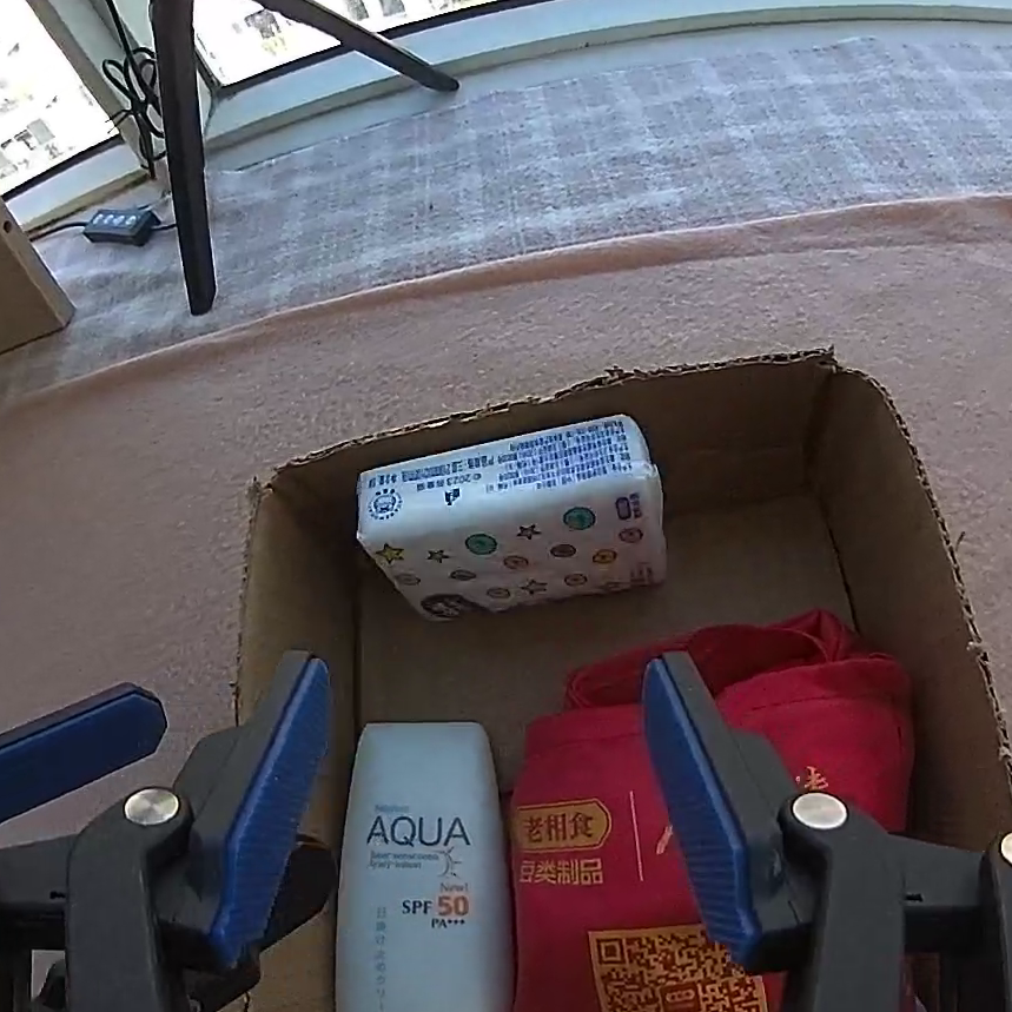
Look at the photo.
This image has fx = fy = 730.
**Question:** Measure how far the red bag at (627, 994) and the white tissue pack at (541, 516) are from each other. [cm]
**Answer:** Somewhere around 11.4 centimeters.

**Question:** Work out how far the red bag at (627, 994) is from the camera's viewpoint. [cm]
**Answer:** Roughly 12.4 centimeters.

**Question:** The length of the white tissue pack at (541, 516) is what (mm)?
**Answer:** I make the white tissue pack at (541, 516) about 75 millimeters.

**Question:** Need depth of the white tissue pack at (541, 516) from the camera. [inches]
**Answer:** Roughly 6.9 inches.

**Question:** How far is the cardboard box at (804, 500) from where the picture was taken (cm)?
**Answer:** It's about 21.1 centimeters away.

